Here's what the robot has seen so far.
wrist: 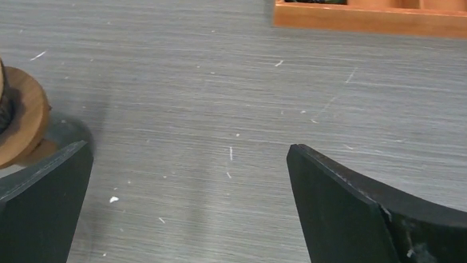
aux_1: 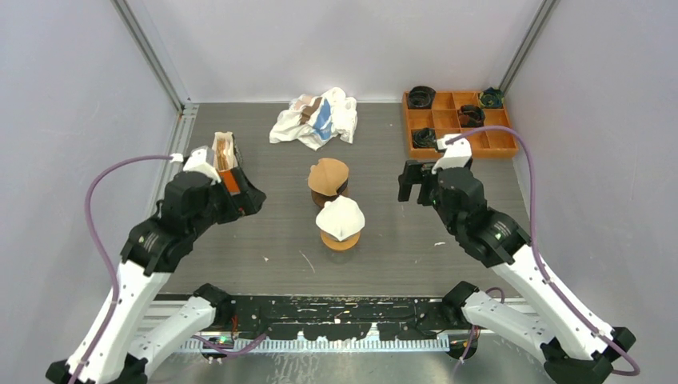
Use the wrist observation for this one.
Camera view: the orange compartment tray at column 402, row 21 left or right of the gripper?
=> right
